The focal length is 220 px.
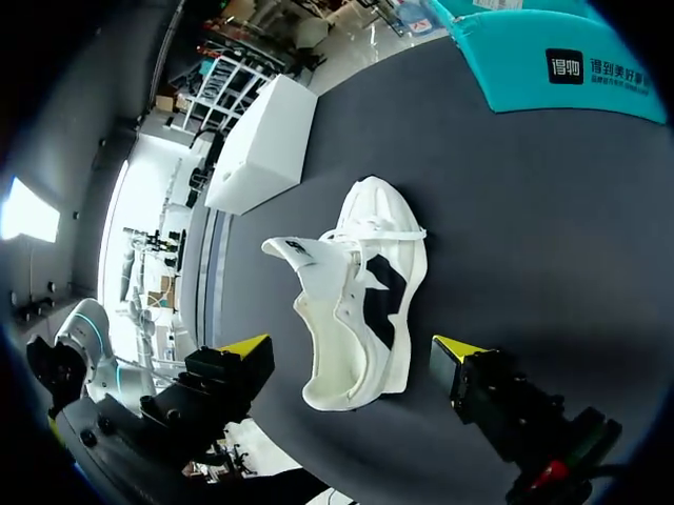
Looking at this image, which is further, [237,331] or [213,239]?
[213,239]

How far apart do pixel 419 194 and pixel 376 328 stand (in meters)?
0.182

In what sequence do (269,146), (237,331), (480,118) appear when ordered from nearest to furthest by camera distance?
(480,118) < (269,146) < (237,331)

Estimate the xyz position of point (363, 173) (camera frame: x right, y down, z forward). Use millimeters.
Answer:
(18, -144, 350)

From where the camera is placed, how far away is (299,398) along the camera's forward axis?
0.375 meters

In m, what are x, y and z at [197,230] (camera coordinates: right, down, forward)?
(-1.236, -0.223, 1.435)

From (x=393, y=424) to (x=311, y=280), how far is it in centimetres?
24.7

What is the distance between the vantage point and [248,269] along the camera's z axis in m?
0.595

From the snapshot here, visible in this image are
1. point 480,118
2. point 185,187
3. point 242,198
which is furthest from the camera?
point 185,187

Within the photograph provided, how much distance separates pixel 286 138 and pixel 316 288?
0.414 meters

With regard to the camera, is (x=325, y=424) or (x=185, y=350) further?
(x=185, y=350)

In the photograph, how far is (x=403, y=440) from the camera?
0.227m

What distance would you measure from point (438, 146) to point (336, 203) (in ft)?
0.650

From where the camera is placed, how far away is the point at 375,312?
0.715 ft

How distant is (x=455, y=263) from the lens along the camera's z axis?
9.29 inches

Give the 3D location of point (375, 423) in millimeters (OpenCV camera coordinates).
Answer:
(33, 245, 262)

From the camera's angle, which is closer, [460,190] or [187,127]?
[460,190]

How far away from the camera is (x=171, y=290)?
2.890 m

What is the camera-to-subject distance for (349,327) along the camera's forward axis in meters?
0.192

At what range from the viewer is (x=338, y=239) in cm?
24.0

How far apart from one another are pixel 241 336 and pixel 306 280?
561mm

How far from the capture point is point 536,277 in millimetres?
171

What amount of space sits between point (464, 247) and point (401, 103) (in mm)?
282
